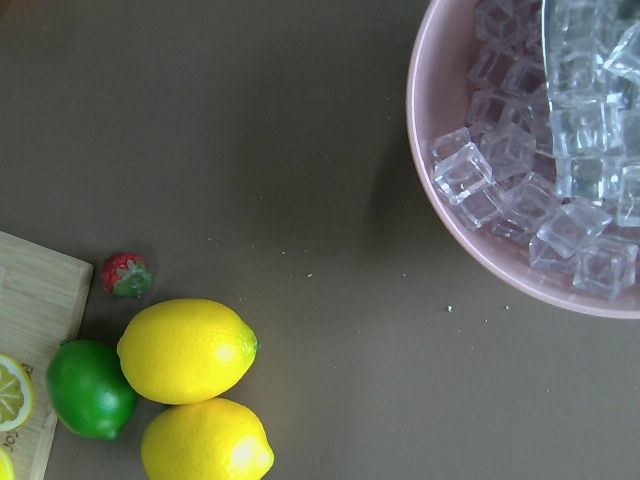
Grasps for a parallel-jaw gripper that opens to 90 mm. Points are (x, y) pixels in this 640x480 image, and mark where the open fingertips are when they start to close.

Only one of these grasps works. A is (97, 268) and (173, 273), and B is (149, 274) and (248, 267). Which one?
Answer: A

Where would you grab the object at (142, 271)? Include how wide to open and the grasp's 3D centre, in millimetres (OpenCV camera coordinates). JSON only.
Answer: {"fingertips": [[87, 275], [183, 268]], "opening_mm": 75, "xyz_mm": [-136, 24, 337]}

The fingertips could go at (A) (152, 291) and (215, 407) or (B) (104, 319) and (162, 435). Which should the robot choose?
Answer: A

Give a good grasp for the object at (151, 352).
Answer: [[153, 289], [227, 403]]

